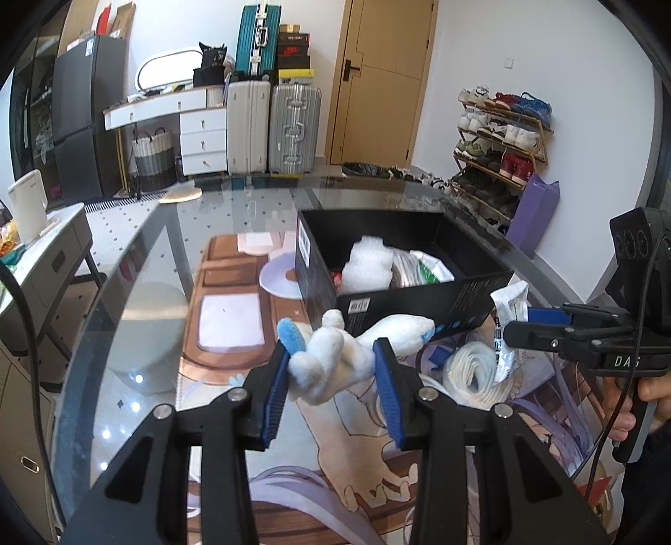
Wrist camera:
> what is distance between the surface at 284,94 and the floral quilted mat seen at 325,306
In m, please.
can't see any floral quilted mat
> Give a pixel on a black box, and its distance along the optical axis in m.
420,294, 0.165 m
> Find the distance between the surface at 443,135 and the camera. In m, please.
1.939 m
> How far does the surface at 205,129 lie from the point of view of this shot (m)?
1.407 m
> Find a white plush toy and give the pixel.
340,354
